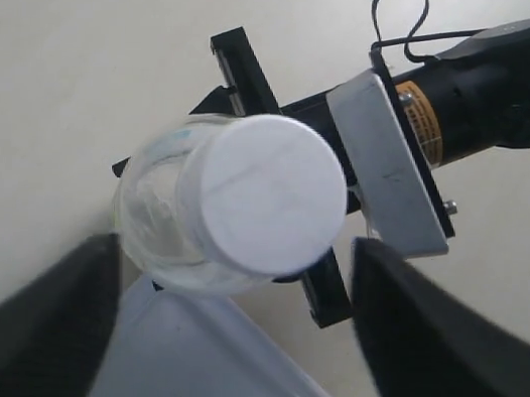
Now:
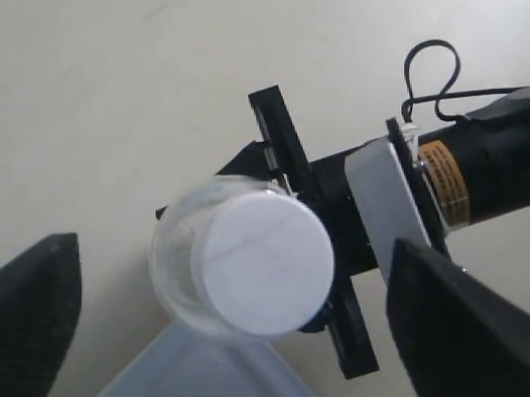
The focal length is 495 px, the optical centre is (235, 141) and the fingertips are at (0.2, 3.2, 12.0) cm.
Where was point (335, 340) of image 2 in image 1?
[307, 289]
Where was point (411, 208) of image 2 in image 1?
[401, 141]
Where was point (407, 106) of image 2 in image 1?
[377, 47]
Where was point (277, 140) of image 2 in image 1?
[243, 86]
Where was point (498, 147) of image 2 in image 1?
[469, 85]
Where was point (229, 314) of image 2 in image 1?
[234, 252]
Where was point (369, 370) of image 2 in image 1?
[343, 317]
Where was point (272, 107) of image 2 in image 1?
[237, 50]
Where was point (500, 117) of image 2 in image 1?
[469, 56]
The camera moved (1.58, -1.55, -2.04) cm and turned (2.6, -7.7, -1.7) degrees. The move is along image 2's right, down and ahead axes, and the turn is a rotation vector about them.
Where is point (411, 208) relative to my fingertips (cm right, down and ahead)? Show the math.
Same point in image 1: (401, 141)
Lens distortion: small
Without the rotation = (401, 141) rotated by (-2.6, 7.7, 1.7) degrees = (479, 170)
Disparity in x = 479 - 411 = 68 px
Pixels from centre = 479 - 235 = 244 px
Depth = (focal length × move right - pixels from centre × move ahead) / disparity = (495 × 1.58 - 244 × (-2.04)) / 68 = (782.1 - (-497.76)) / 68 = 1279.86 / 68 = 18.8 cm
Right of the camera = (x - centre x) × depth / focal length = (411 - 235) × 18.8 / 495 = 6.7 cm
Down from the camera = (y - centre y) × depth / focal length = (208 - 141) × 18.8 / 495 = 2.5 cm
Offset = (right, down, depth) - fingertips = (6.7, 2.5, 18.8) - (0.2, 3.2, 12.0) = (6.5, -0.7, 6.8) cm
Between the fingers? no
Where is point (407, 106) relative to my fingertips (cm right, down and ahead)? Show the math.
Same point in image 1: (377, 47)
Lens distortion: small
Without the rotation = (377, 47) rotated by (-2.6, 7.7, 1.7) degrees = (454, 71)
Disparity in x = 454 - 407 = 47 px
Pixels from centre = 454 - 235 = 219 px
Depth = (focal length × move right - pixels from centre × move ahead) / disparity = (495 × 1.58 - 219 × (-2.04)) / 47 = (782.1 - (-446.76)) / 47 = 1228.86 / 47 = 26.1 cm
Right of the camera = (x - centre x) × depth / focal length = (407 - 235) × 26.1 / 495 = 9.1 cm
Down from the camera = (y - centre y) × depth / focal length = (106 - 141) × 26.1 / 495 = -1.8 cm
Offset = (right, down, depth) - fingertips = (9.1, -1.8, 26.1) - (0.2, 3.2, 12.0) = (8.9, -5.0, 14.1) cm
Between the fingers? no
